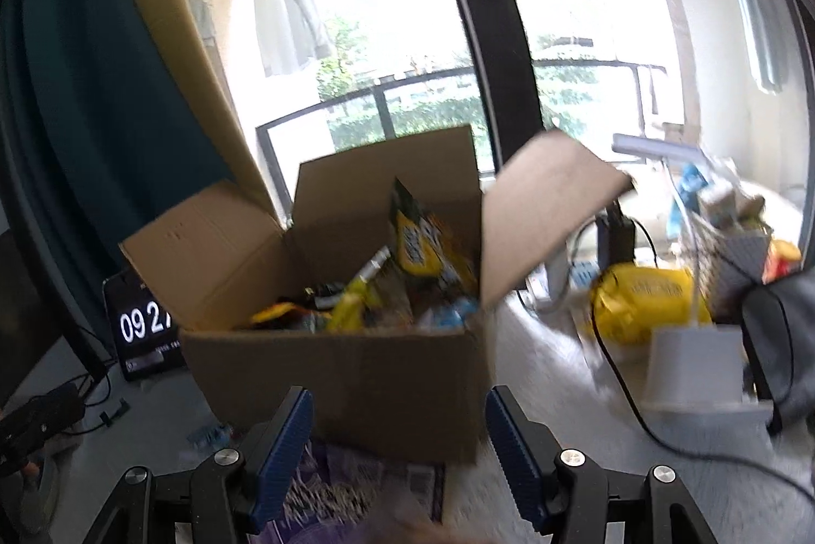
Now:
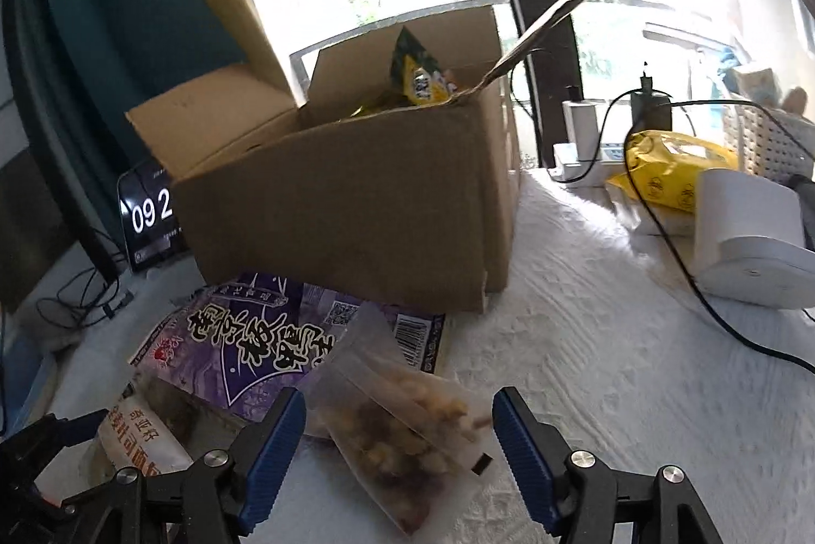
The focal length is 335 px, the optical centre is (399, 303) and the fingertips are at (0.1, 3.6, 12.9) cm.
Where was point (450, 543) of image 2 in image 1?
out of view
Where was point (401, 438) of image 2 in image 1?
out of view
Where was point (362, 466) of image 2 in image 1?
out of view
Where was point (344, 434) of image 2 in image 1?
out of view
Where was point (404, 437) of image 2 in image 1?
out of view
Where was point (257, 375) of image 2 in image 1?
[305, 527]
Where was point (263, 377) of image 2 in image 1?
[310, 528]
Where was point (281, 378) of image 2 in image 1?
[327, 530]
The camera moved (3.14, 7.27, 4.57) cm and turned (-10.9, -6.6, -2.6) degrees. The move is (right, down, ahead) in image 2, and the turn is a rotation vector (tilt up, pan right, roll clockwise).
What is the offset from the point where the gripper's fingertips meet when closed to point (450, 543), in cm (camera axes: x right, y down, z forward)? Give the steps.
In image 1: out of view, so can't triangulate
Depth ≈ 11.3 cm
Right of the camera ≈ 2.2 cm
Down from the camera ≈ 10.1 cm
From the fingertips = (right, down, depth) − fingertips = (2.2, 10.1, 11.3) − (0.1, 3.6, 12.9) = (2.1, 6.5, -1.6) cm
Between the fingers? no
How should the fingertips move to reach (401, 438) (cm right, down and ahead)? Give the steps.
In image 1: out of view, so can't triangulate
Depth ≈ 13.3 cm
Right of the camera ≈ 0.1 cm
Down from the camera ≈ 5.7 cm
From the fingertips = (right, down, depth) − fingertips = (0.1, 5.7, 13.3) − (0.1, 3.6, 12.9) = (0.0, 2.1, 0.4) cm
Between the fingers? no
